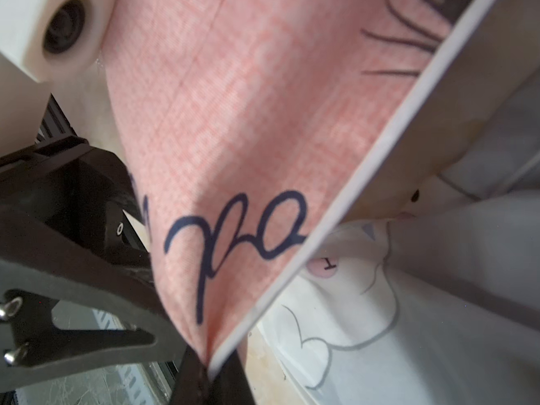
The estimated depth of the point at (115, 23) from the camera is 7.6 cm.
The point at (257, 164) is at a depth of 7.1 cm.
The distance from the camera to the point at (90, 37) is 7.6 cm.
The z-distance from the camera to the point at (77, 150) is 11.7 cm.
Measured from the camera, the point at (289, 323) is 16.5 cm away.
In the real scene, the point at (77, 150) and the point at (115, 23) are separated by 6.7 cm, point to point.
The depth of the point at (159, 66) is 7.1 cm.
